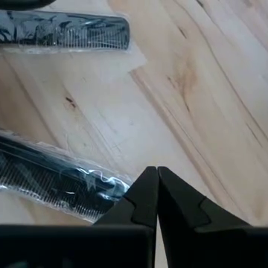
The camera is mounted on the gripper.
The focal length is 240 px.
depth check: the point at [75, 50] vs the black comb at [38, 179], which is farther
The point at [75, 50], by depth.
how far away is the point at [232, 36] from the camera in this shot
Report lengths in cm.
The camera is 22.8 centimeters from the point at [232, 36].
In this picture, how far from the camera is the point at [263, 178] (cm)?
That's 19.8 centimeters.
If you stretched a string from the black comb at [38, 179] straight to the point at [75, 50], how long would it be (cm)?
roughly 10.4 centimeters
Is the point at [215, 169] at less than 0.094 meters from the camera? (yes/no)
No
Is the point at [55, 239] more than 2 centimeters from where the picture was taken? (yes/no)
Yes
